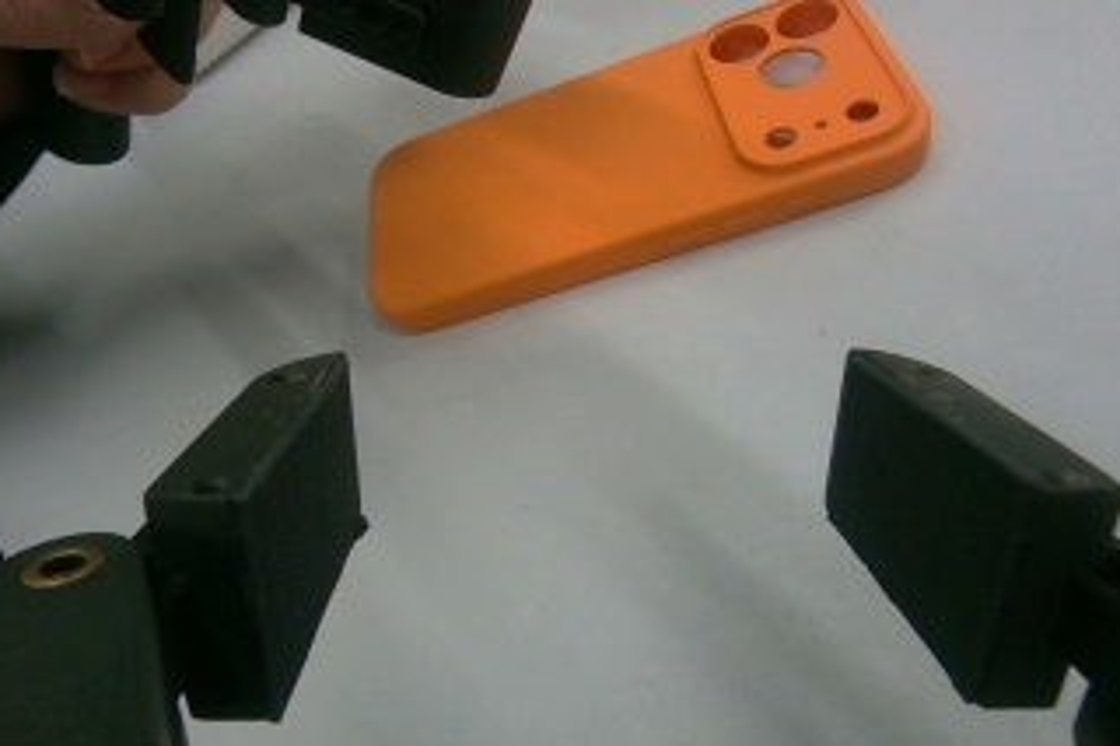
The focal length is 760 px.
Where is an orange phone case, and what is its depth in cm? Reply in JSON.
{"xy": [757, 124], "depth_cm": 19.6}
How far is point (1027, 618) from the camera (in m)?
0.073
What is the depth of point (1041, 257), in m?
0.166
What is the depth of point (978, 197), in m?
0.179
